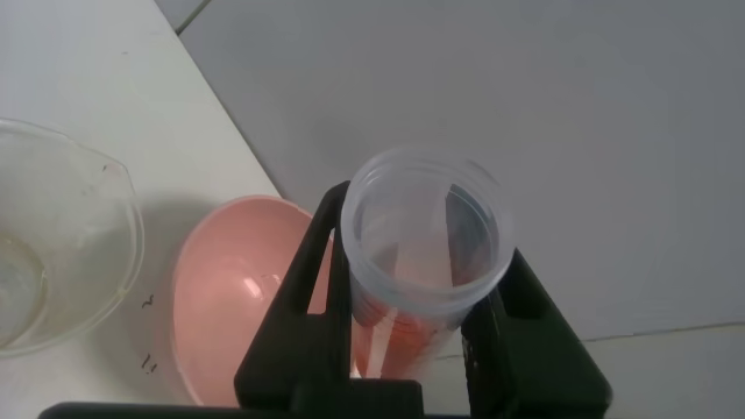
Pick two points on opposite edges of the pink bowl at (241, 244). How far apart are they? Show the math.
True size ≈ 12.1 cm
Opposite edges: (186, 385), (261, 197)
Size in pixels = sqrt((261 - 186)^2 + (385 - 197)^2) = 202 px
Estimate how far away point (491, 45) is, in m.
0.247
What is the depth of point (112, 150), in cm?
25.6
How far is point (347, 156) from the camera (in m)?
0.327
